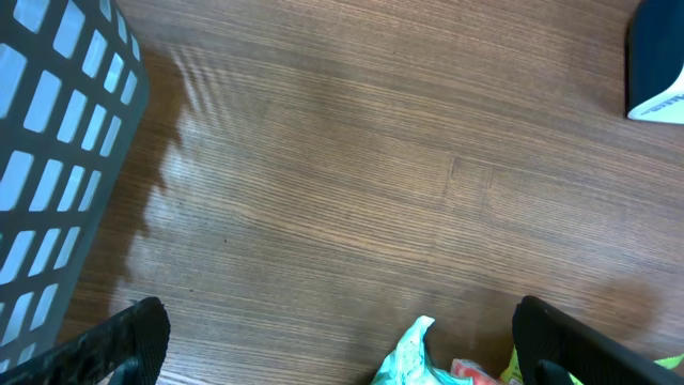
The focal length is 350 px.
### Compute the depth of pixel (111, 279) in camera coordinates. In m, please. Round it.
0.26 m

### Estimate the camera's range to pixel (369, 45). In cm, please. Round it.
30 cm

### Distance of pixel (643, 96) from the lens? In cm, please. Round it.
30 cm

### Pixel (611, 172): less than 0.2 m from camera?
no

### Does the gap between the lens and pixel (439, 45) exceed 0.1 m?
yes

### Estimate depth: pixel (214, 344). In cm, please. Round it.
26 cm

